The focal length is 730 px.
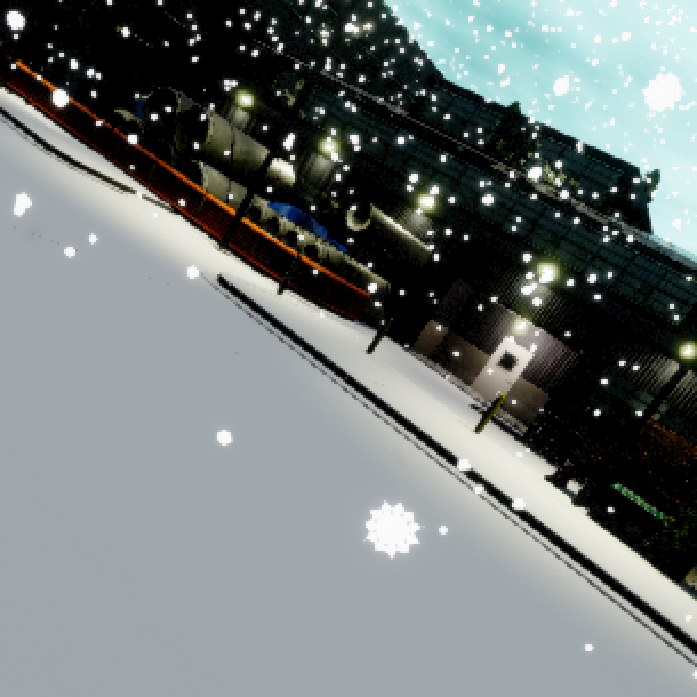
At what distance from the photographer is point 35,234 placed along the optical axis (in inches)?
500

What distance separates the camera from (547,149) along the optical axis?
3378 centimetres

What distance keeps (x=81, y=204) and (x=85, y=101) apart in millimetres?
23165

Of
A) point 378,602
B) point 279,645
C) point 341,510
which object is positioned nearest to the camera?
point 279,645

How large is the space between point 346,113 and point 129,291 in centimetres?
2482

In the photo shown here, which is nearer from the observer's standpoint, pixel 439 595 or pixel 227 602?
pixel 227 602

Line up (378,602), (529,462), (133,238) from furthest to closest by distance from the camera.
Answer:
1. (529,462)
2. (133,238)
3. (378,602)

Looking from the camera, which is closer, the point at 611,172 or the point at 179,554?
the point at 179,554

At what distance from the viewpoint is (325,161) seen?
35487mm

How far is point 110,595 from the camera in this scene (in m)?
4.48

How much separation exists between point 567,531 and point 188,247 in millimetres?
13685

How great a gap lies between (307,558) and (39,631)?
3356 millimetres

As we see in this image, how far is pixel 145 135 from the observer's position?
31.3 metres

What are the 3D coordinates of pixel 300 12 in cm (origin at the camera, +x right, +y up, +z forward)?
(-302, 1852, 4613)

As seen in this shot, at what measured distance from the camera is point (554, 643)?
28.6 ft

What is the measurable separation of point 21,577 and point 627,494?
15.8m

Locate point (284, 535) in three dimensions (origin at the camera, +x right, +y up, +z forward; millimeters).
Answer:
(-640, -1877, 7022)

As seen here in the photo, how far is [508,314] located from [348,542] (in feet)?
82.1

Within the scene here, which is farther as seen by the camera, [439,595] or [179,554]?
[439,595]

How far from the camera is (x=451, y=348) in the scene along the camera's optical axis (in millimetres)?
32742

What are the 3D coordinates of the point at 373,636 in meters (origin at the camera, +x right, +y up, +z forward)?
(0.22, -2.55, 6.13)

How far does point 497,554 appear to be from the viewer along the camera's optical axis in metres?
11.0

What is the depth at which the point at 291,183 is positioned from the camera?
111ft
